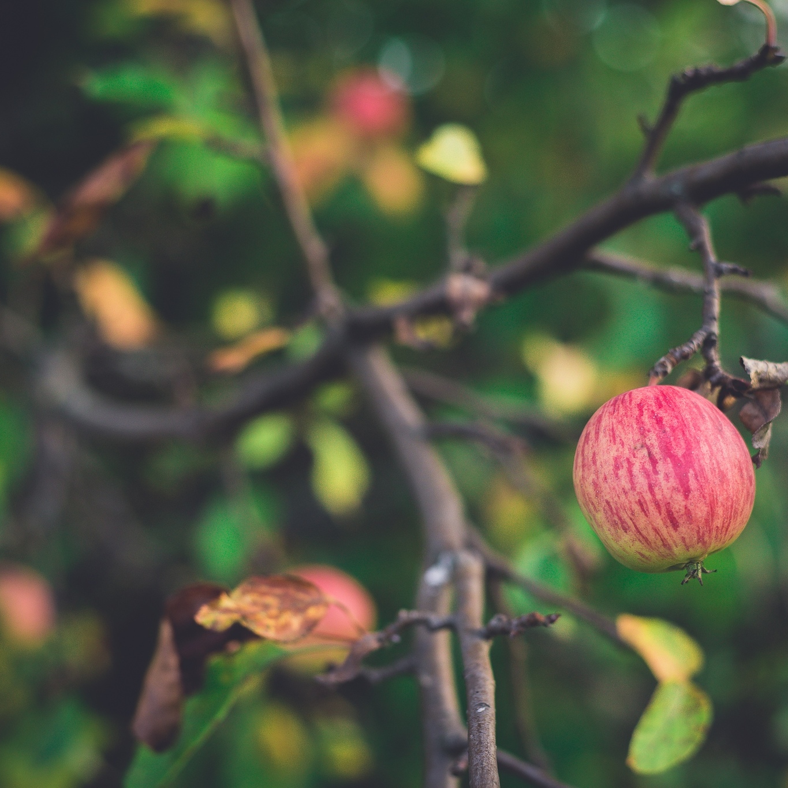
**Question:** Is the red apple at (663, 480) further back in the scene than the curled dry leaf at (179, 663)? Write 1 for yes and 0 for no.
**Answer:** 0

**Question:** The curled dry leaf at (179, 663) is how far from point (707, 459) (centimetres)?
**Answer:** Around 22.8 centimetres

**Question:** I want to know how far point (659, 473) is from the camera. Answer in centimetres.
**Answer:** Around 27.8 centimetres

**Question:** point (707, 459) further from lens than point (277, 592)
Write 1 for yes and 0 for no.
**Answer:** 0

